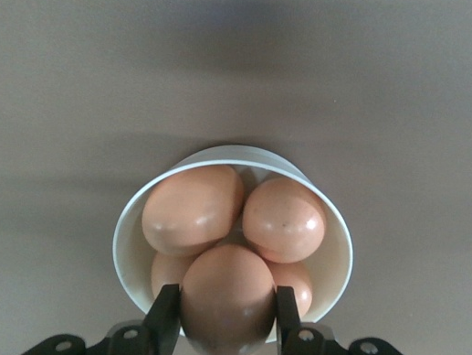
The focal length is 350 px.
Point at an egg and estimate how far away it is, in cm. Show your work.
Location: (228, 301)
Edge pixels: (181, 302), (274, 302)
Apparent size = 274 - 181 = 93 px
Real size ~ 3.8 cm
Depth = focal length * real size / apparent size = 350 * 3.8 / 93 = 14.3 cm
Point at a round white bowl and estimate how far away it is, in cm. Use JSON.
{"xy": [130, 222], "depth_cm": 17.3}
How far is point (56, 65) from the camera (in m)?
0.177
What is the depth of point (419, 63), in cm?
17.3
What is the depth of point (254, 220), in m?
0.165
